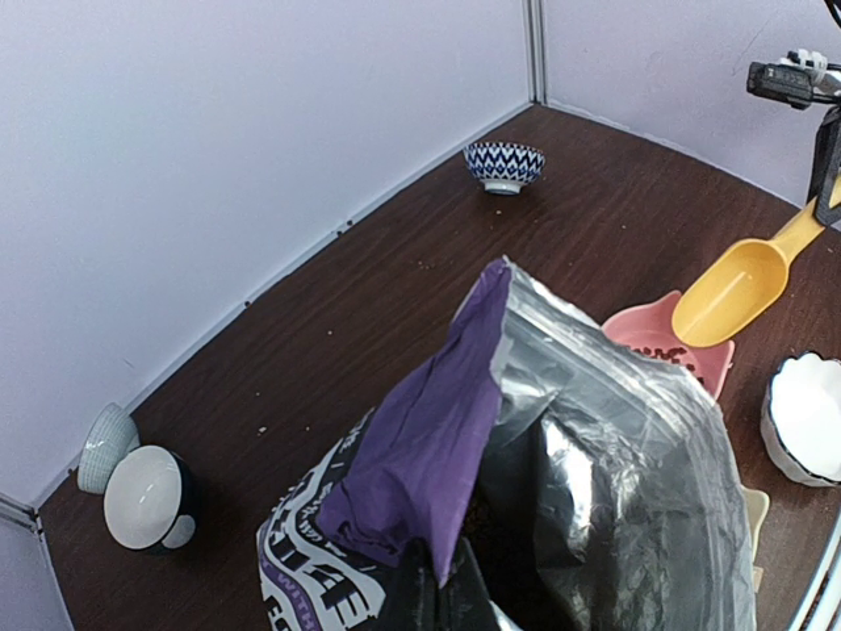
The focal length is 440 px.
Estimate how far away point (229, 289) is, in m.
0.57
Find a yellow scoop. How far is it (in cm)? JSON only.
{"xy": [749, 276], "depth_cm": 29.9}
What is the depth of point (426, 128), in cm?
67.5
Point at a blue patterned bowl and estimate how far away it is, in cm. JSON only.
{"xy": [503, 167], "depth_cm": 54.8}
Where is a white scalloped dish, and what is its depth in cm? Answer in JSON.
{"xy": [802, 410], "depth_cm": 33.3}
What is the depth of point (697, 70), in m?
0.55
